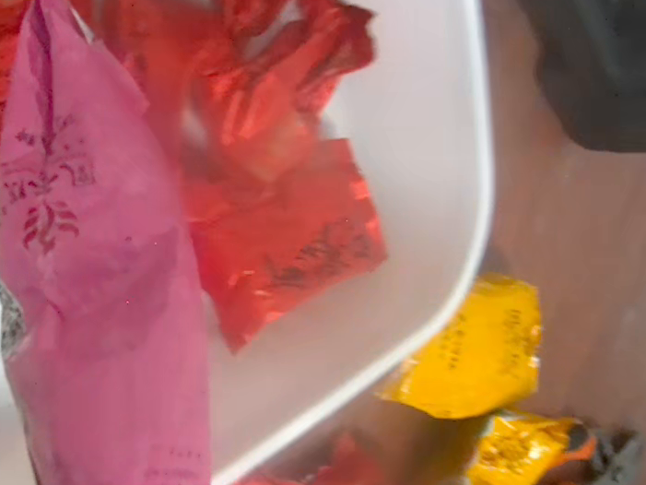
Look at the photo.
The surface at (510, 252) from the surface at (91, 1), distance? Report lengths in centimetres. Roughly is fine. Estimated: 30 centimetres.
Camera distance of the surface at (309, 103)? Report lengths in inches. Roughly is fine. Its depth is about 10 inches.
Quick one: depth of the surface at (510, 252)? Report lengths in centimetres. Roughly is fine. 42 centimetres or so.
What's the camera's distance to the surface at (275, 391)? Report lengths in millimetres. Maybe 220 millimetres.
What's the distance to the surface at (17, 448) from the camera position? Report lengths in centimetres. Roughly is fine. Roughly 20 centimetres from the viewpoint.
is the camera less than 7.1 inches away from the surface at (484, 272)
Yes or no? No
